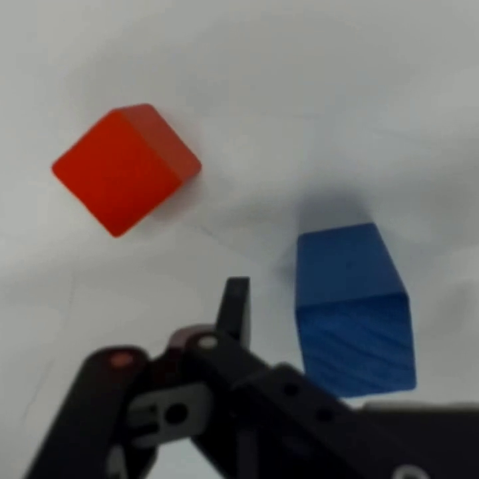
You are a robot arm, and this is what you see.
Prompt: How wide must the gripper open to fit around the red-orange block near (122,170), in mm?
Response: Approx. 39 mm.

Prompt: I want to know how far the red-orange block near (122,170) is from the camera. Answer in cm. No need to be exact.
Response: Approx. 14 cm.

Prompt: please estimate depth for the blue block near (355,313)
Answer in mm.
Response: Approx. 123 mm.

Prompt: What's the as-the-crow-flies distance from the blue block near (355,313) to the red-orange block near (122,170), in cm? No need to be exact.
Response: Approx. 8 cm.

